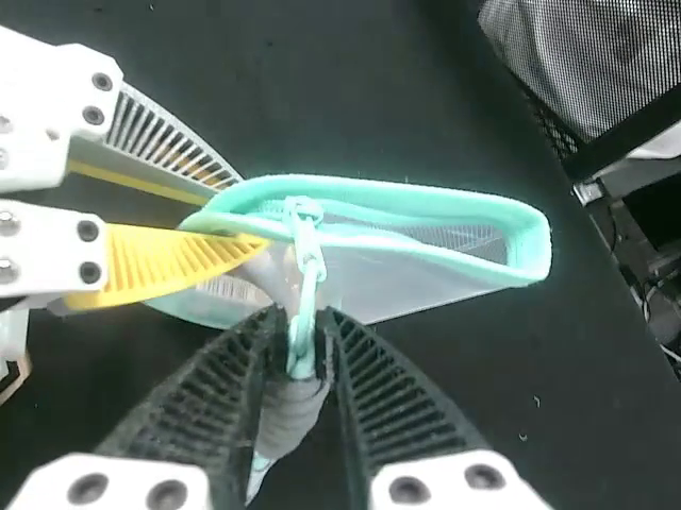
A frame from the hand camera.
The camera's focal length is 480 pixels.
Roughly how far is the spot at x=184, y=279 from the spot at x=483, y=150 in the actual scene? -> About 38.8 cm.
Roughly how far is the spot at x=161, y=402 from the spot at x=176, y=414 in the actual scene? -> About 0.4 cm.
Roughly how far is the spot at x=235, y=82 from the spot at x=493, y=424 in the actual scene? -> About 34.3 cm.
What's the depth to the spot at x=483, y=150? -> About 47.1 cm.
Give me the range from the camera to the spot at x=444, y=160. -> About 44.9 cm.
